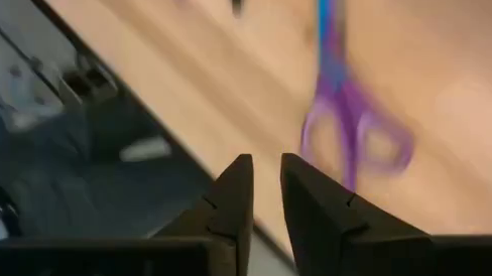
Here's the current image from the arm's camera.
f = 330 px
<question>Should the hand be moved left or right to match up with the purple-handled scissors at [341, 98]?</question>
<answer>right</answer>
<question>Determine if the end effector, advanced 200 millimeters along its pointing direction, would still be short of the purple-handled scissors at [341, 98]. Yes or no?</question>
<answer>No</answer>
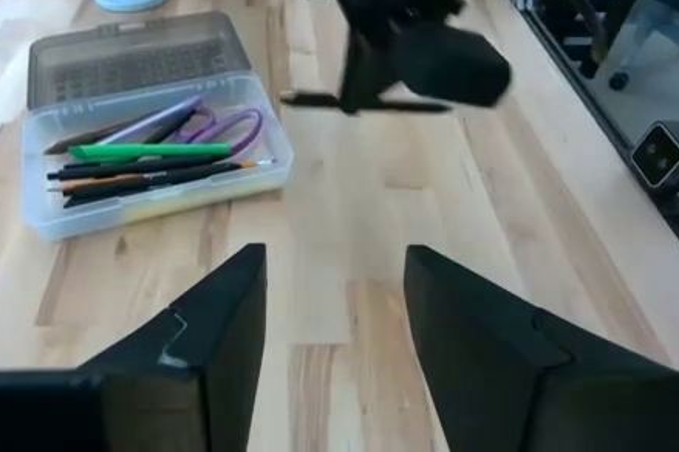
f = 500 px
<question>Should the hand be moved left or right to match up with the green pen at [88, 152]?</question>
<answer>left</answer>
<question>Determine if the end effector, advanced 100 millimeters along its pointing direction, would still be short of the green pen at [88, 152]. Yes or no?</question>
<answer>Yes</answer>
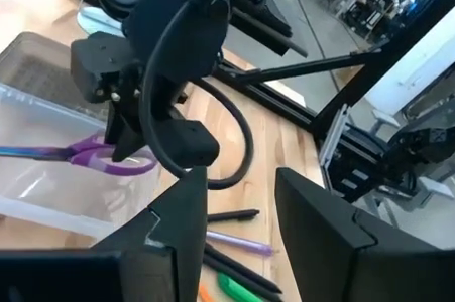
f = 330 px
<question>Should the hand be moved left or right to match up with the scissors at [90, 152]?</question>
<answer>left</answer>
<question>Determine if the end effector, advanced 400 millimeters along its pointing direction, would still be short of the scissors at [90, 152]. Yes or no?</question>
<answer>No</answer>
